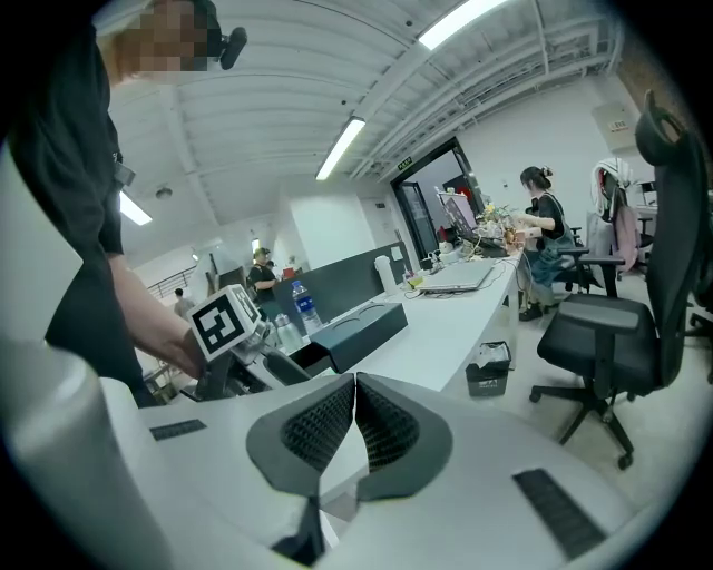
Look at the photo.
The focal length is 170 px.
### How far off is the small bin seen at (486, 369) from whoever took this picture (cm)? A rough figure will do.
73 centimetres.

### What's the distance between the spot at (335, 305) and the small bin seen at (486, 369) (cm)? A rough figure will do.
87 centimetres.

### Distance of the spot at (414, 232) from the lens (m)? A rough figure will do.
3.90 metres.

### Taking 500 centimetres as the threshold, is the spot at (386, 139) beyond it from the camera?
No.

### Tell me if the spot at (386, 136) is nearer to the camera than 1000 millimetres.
No.

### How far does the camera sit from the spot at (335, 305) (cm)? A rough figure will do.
76 centimetres.

